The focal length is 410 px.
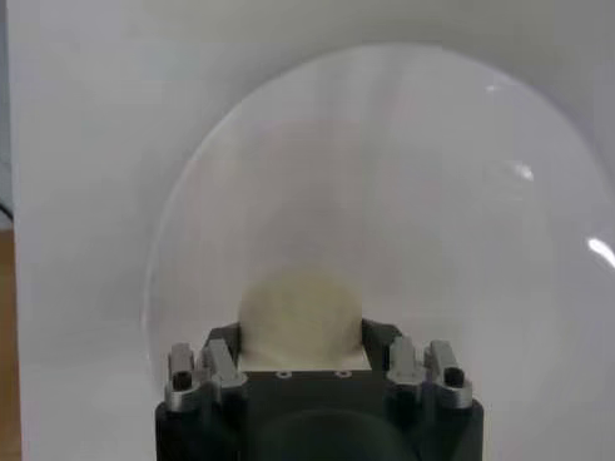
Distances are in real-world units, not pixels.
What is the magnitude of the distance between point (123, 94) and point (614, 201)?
31.7 centimetres

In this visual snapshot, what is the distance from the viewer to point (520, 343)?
0.29 meters

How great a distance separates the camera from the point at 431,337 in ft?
0.91

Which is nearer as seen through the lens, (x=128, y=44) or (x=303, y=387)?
(x=303, y=387)

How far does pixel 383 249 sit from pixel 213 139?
0.13 meters

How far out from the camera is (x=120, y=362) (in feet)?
0.81

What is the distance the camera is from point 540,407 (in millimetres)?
284

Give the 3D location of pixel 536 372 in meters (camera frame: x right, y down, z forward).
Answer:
(0.155, 0.097, 0.285)

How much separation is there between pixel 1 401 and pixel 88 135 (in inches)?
40.97

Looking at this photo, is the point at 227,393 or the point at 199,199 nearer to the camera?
the point at 227,393

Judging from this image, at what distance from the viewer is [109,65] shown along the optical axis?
0.25 meters

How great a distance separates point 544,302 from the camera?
11.28 inches

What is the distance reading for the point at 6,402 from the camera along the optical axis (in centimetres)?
94.6

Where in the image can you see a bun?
(301, 317)

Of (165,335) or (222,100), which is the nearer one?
(165,335)

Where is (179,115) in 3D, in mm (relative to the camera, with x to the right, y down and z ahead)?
(-80, -71, 253)

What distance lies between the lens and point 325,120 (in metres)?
0.25

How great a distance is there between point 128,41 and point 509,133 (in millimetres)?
246
